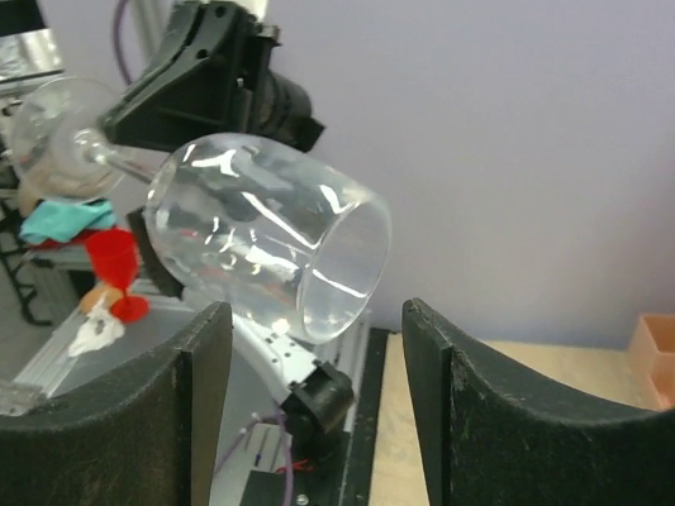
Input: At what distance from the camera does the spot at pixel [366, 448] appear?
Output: 710 mm
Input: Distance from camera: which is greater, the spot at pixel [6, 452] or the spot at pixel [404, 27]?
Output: the spot at pixel [404, 27]
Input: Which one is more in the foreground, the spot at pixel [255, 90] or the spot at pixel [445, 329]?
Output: the spot at pixel [445, 329]
